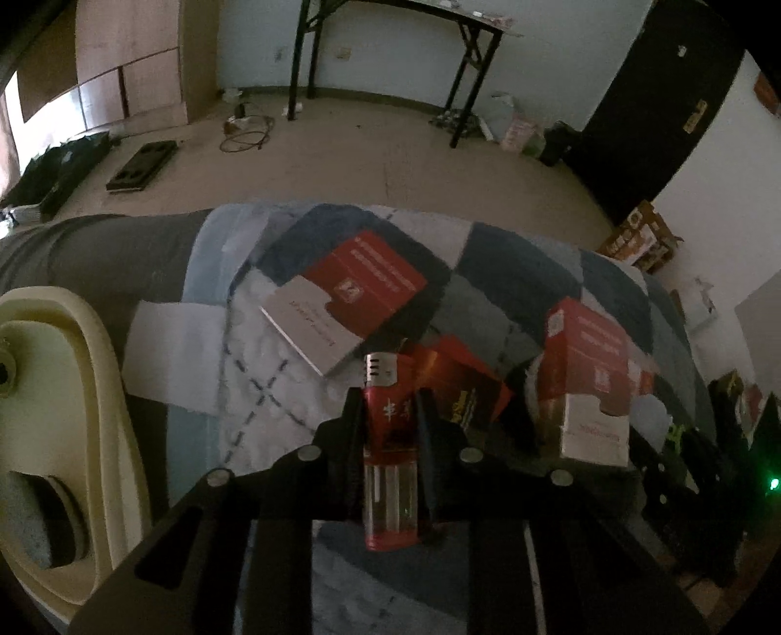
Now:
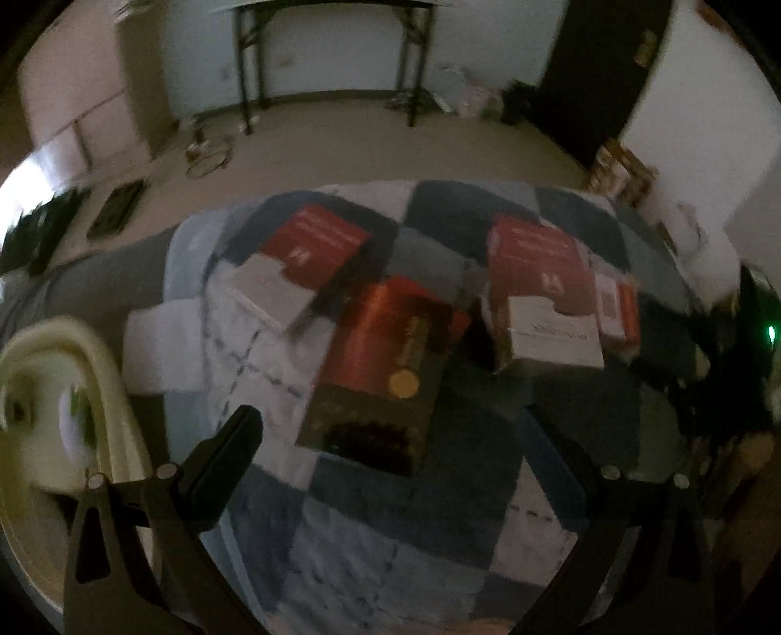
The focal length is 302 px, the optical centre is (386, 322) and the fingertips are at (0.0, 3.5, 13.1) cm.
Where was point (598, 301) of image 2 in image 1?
[630, 396]
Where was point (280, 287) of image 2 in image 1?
[322, 323]
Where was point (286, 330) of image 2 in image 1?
[323, 375]
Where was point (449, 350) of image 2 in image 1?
[491, 426]
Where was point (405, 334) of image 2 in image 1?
[453, 409]
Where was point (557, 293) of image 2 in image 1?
[604, 391]
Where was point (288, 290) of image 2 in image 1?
[330, 328]
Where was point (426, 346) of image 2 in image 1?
[471, 422]
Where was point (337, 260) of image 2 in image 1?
[389, 305]
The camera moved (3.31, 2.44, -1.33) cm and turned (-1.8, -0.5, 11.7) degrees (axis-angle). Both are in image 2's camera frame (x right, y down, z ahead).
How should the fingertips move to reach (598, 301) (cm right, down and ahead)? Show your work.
In image 1: (630, 396)
Lens distortion: too large to triangulate
Depth by eye ≈ 21.3 cm
Right of the camera ≈ 18.4 cm
Down from the camera ≈ -1.8 cm
From the fingertips = (right, down, depth) − fingertips = (18.4, -1.8, 21.3) − (0.0, 3.5, 13.1) = (18.4, -5.3, 8.2) cm
Is that point where the fingertips would close? no
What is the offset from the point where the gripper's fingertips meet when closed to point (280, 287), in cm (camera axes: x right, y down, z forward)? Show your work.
In image 1: (322, 323)
Lens distortion: too large to triangulate
Depth by eye ≈ 17.6 cm
Right of the camera ≈ -6.5 cm
Down from the camera ≈ -2.1 cm
From the fingertips = (right, down, depth) − fingertips = (-6.5, -2.1, 17.6) − (0.0, 3.5, 13.1) = (-6.5, -5.6, 4.5) cm
Is that point where the fingertips would close? no
